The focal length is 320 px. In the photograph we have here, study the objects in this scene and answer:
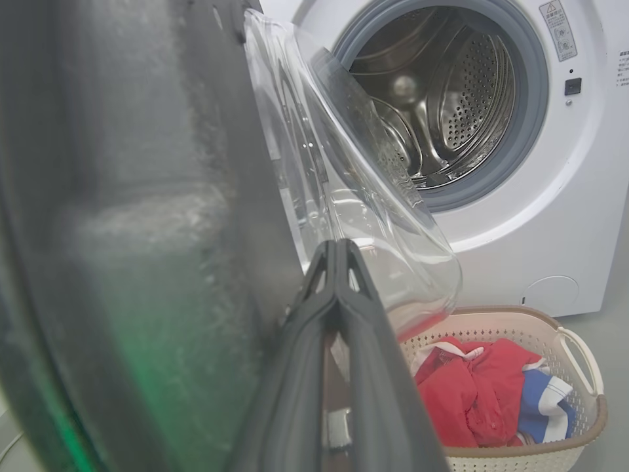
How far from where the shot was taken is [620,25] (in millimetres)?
352

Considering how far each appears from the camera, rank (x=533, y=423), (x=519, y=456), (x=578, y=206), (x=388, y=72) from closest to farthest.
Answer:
(x=519, y=456), (x=533, y=423), (x=578, y=206), (x=388, y=72)

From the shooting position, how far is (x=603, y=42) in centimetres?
36.8

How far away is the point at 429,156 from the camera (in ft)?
2.880

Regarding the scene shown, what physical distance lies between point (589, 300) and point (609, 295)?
0.125 metres

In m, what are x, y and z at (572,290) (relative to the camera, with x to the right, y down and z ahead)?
(0.504, 0.108, 0.571)

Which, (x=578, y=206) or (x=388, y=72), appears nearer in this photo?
(x=578, y=206)

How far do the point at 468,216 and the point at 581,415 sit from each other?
330 millimetres

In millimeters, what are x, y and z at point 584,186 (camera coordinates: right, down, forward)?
(435, -80, 464)

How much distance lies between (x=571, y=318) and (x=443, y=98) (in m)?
0.607

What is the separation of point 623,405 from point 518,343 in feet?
0.624

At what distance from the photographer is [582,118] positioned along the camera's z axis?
431 millimetres

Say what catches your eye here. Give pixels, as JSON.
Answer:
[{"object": "door", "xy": [132, 229]}]

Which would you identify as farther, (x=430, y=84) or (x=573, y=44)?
(x=430, y=84)

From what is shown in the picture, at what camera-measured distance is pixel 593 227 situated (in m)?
0.498

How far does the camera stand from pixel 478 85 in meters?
0.773

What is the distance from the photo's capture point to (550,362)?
471 mm

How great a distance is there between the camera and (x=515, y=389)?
436 mm
